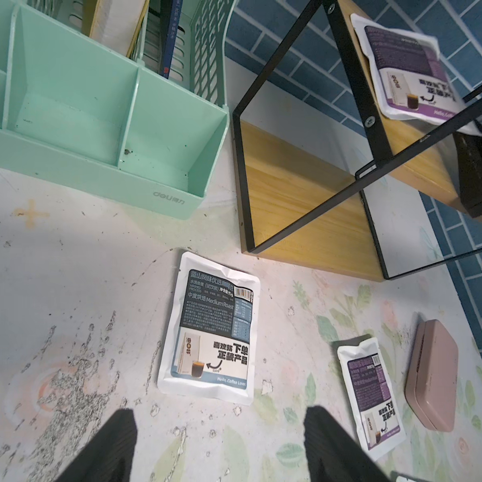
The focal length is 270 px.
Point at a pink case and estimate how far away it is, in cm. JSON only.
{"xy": [432, 374], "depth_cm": 39.4}
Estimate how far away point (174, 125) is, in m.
0.261
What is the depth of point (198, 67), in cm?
34.3
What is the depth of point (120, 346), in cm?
22.3
